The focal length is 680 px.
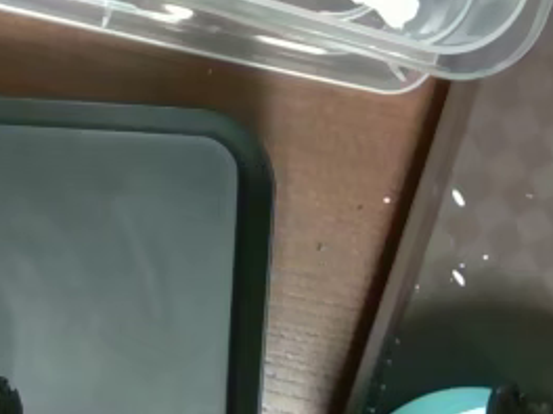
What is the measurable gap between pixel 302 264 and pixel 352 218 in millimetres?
26

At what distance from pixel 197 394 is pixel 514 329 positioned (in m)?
0.125

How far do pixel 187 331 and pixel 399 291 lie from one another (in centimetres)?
8.2

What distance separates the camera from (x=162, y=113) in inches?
9.83

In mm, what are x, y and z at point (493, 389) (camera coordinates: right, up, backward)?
(85, -72, -272)

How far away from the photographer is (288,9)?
0.234 m

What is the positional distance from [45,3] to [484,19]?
0.522 ft

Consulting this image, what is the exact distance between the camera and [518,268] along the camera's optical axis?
0.268m

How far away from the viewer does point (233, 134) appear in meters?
0.253

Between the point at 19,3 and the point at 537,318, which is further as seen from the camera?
the point at 537,318

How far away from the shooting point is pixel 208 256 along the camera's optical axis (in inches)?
10.09

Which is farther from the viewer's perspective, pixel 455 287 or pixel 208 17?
pixel 455 287

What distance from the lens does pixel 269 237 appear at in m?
0.258

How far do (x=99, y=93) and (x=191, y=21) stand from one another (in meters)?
0.043

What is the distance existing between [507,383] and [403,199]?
84 mm

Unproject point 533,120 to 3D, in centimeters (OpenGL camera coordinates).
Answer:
(9.8, 3.3, -26.1)

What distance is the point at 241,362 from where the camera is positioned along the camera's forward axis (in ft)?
0.858

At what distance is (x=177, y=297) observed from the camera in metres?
0.257

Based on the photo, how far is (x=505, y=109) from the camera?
10.23 inches

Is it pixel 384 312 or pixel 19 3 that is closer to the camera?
pixel 19 3

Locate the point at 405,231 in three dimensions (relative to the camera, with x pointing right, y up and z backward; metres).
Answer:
(0.049, -0.009, -0.262)
